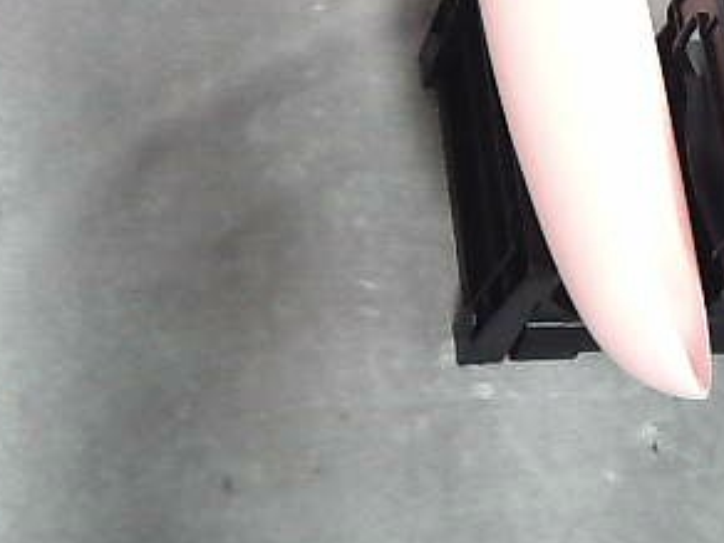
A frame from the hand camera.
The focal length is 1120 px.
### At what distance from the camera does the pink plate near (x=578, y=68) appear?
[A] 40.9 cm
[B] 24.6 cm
[B]

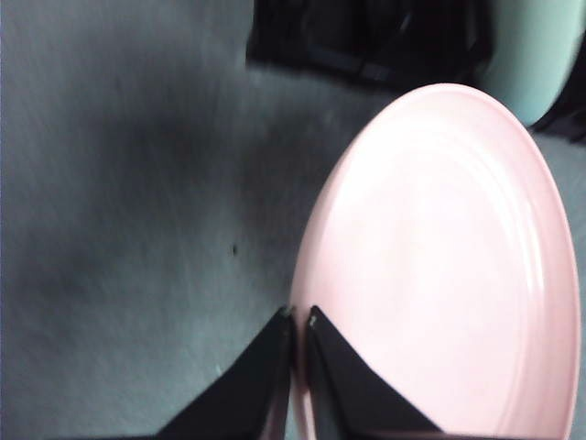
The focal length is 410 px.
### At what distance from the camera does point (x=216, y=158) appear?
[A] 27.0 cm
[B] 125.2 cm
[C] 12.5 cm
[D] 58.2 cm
[A]

